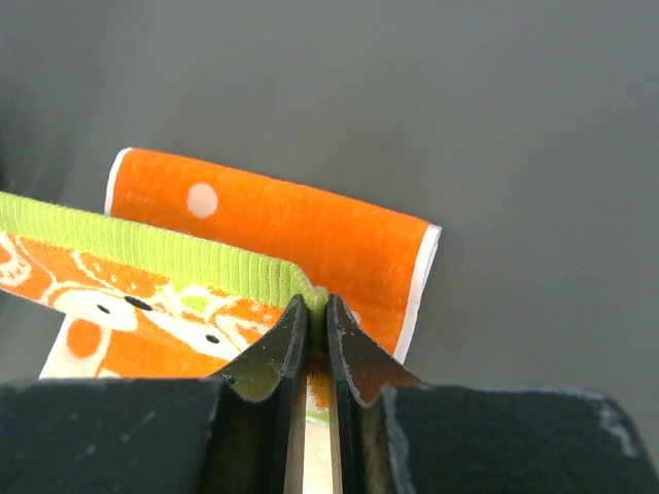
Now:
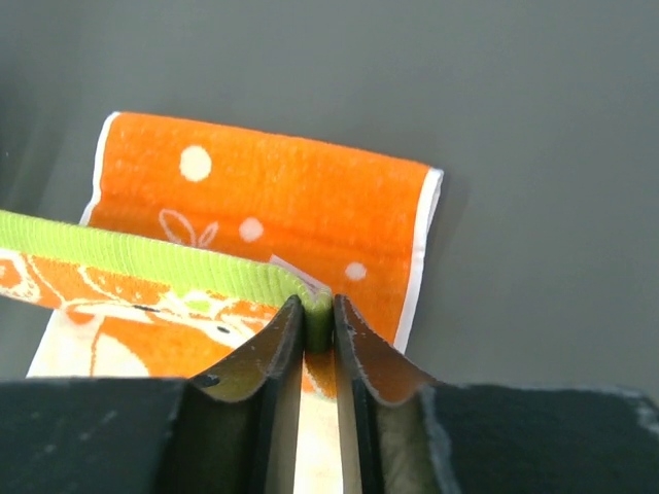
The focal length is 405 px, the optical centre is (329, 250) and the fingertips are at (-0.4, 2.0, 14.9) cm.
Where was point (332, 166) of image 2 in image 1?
[335, 215]
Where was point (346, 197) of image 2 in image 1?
[347, 246]
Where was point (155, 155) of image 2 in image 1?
[164, 190]
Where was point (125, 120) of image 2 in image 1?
[137, 155]
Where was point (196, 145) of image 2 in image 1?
[204, 183]
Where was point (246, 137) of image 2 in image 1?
[254, 180]
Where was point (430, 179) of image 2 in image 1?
[429, 235]
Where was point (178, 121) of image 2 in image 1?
[188, 160]
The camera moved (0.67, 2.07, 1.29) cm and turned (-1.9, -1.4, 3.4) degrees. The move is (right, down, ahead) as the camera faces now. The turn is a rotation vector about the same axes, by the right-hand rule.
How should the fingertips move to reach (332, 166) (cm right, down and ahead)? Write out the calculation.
Match in image 1: (335, 215)
Lens distortion: small
Without the rotation = (335, 215) rotated by (1.9, 1.4, -3.4) degrees = (342, 201)
Disparity in y = 201 - 166 = 35 px
Pixels from centre = 201 - 250 = -49 px
Depth = (focal length * move down - pixels from centre * move ahead) / disparity = (405 * 2.07 - (-49) * 1.29) / 35 = (838.35 - (-63.21)) / 35 = 901.56 / 35 = 25.8 cm
Right of the camera = (x - centre x) * depth / focal length = (332 - 329) * 25.8 / 405 = 0.2 cm
Down from the camera = (y - centre y) * depth / focal length = (166 - 250) * 25.8 / 405 = -5.4 cm
Offset = (right, down, depth) - fingertips = (0.2, -5.4, 25.8) - (-0.4, 2.0, 14.9) = (0.6, -7.4, 10.9) cm
Between the fingers? no
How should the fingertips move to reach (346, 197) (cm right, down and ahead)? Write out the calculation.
Match in image 1: (347, 246)
Lens distortion: small
Without the rotation = (347, 246) rotated by (1.9, 1.4, -3.4) degrees = (356, 231)
Disparity in y = 231 - 197 = 34 px
Pixels from centre = 231 - 250 = -19 px
Depth = (focal length * move down - pixels from centre * move ahead) / disparity = (405 * 2.07 - (-19) * 1.29) / 34 = (838.35 - (-24.51)) / 34 = 862.86 / 34 = 25.4 cm
Right of the camera = (x - centre x) * depth / focal length = (346 - 329) * 25.4 / 405 = 1.1 cm
Down from the camera = (y - centre y) * depth / focal length = (197 - 250) * 25.4 / 405 = -3.3 cm
Offset = (right, down, depth) - fingertips = (1.1, -3.3, 25.4) - (-0.4, 2.0, 14.9) = (1.5, -5.3, 10.5) cm
Between the fingers? no
